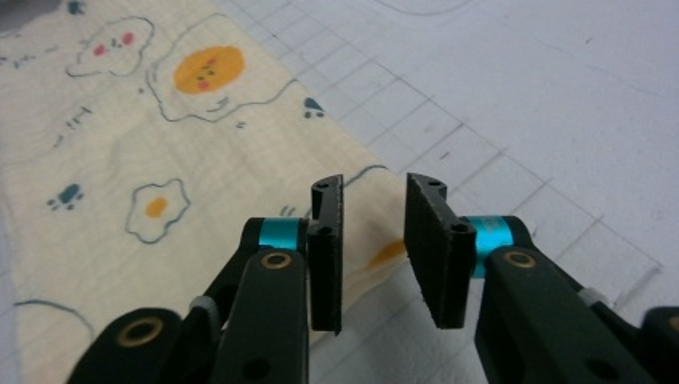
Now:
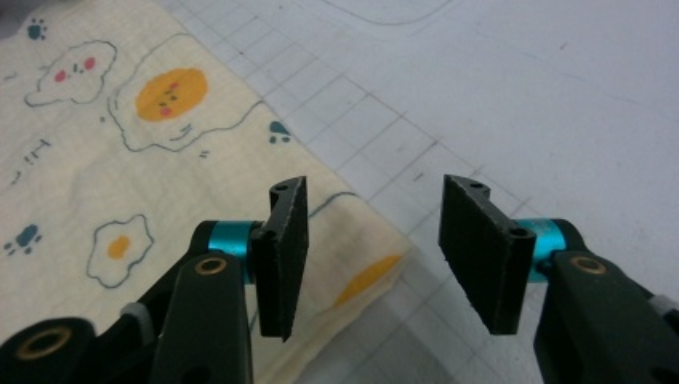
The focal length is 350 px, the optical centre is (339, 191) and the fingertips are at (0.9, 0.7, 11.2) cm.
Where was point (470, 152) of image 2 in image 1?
[494, 135]
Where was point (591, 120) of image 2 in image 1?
[614, 109]
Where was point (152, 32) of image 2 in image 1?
[190, 12]
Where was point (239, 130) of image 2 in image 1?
[274, 105]
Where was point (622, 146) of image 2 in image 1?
[643, 134]
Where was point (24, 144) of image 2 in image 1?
[66, 111]
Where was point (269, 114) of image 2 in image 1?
[303, 91]
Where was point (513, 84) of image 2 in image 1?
[538, 73]
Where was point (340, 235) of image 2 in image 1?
[373, 206]
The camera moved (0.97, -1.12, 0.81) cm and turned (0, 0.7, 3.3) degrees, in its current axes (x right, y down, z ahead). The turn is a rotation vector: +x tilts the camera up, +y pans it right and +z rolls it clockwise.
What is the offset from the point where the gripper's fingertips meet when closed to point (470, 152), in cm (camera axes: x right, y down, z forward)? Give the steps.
Match in image 1: (494, 135)
Lens distortion: small
Corrected for the turn = (494, 135) rotated by (0, -0.7, -3.3) degrees = (485, 127)
Disparity in y = 127 - 152 = -25 px
Pixels from centre = 127 - 191 = -64 px
Depth = (focal length * move down - pixels from centre * move ahead) / disparity = (350 * (-1.12) - (-64) * 0.81) / (-25) = (-392 - (-51.84)) / (-25) = -340.16 / (-25) = 13.6 cm
Right of the camera = (x - centre x) * depth / focal length = (470 - 339) * 13.6 / 350 = 5.1 cm
Down from the camera = (y - centre y) * depth / focal length = (152 - 191) * 13.6 / 350 = -1.5 cm
Offset = (right, down, depth) - fingertips = (5.1, -1.5, 13.6) - (0.9, 0.7, 11.2) = (4.2, -2.2, 2.4) cm
Would closing now pinch that exact spot? no
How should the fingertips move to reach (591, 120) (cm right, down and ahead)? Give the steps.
Match in image 1: (614, 109)
Lens distortion: small
Corrected for the turn = (614, 109) rotated by (0, -0.7, -3.3) degrees = (602, 94)
Disparity in y = 94 - 120 = -26 px
Pixels from centre = 94 - 191 = -97 px
Depth = (focal length * move down - pixels from centre * move ahead) / disparity = (350 * (-1.12) - (-97) * 0.81) / (-26) = (-392 - (-78.57)) / (-26) = -313.43 / (-26) = 12.1 cm
Right of the camera ~ 8.9 cm
Down from the camera ~ -2.5 cm
Offset = (right, down, depth) - fingertips = (8.9, -2.5, 12.1) - (0.9, 0.7, 11.2) = (8.0, -3.2, 0.9) cm
Would closing now pinch that exact spot? no
